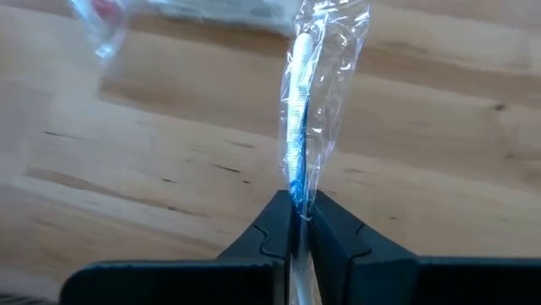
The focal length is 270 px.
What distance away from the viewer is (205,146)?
139 millimetres

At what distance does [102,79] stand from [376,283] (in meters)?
0.161

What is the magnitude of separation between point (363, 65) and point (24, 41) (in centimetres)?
18.7

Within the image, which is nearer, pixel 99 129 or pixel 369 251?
pixel 369 251

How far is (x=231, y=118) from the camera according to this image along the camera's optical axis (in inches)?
5.56

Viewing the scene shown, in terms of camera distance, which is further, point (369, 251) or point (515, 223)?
point (515, 223)

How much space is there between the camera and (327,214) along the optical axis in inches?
3.17

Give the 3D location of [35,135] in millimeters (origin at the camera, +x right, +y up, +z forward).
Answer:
(-126, 9, 142)

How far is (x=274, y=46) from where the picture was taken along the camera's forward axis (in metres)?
0.148

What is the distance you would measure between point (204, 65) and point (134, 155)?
0.194 feet

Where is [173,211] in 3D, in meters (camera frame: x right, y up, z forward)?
(-0.050, -0.029, 0.133)

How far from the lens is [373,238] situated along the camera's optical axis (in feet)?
0.218

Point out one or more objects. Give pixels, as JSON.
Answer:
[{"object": "clear wrapper", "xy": [306, 102]}]

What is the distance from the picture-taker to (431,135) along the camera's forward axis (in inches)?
5.43

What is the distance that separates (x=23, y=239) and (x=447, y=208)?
20.7cm

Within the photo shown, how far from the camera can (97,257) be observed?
13.0cm

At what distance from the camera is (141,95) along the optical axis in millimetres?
144
